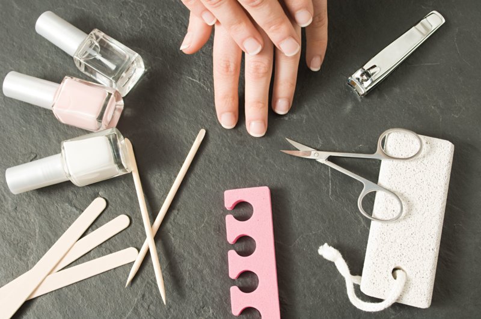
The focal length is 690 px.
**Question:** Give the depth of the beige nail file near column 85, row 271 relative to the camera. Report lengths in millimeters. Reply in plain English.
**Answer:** Maybe 445 mm.

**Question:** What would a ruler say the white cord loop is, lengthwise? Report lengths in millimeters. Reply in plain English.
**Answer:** Roughly 57 mm at its longest.

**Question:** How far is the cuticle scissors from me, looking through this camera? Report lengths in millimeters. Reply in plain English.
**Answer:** Around 436 mm.

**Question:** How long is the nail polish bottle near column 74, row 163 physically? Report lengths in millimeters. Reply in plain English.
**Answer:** Roughly 78 mm.

